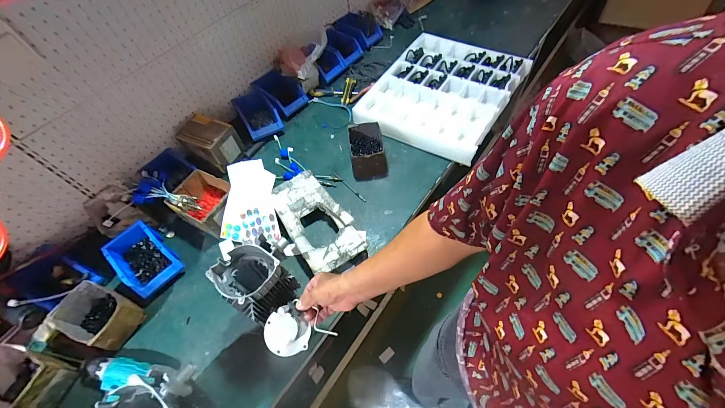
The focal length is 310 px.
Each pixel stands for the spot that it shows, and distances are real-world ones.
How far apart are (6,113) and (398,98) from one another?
1017mm

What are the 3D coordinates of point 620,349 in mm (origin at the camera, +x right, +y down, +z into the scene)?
(150, 85, 179)

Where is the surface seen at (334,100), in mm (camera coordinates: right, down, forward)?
(-108, -405, 1201)

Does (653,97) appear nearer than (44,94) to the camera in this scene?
Yes

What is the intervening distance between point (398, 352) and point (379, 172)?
0.852m

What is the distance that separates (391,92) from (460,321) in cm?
85.5

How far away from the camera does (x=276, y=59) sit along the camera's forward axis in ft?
3.797

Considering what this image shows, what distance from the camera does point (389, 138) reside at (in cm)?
106.2

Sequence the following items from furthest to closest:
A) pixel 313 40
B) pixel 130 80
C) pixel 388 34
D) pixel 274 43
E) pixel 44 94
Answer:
pixel 388 34, pixel 313 40, pixel 274 43, pixel 130 80, pixel 44 94

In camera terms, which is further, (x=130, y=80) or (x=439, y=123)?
(x=439, y=123)

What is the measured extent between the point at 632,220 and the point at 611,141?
47 mm

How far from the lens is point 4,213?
0.728m

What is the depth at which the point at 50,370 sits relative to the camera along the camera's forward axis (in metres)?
0.654

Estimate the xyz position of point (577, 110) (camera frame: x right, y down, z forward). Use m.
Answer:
(0.136, -0.059, 0.196)

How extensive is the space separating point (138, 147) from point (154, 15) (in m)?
0.363

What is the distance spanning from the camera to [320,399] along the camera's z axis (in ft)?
3.908

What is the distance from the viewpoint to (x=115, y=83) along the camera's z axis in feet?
2.572

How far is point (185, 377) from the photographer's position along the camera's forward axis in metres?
0.559

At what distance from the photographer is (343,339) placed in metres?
1.370

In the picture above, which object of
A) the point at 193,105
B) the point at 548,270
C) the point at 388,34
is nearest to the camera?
the point at 548,270

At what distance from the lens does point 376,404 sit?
3.822 feet

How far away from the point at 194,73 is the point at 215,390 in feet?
2.862
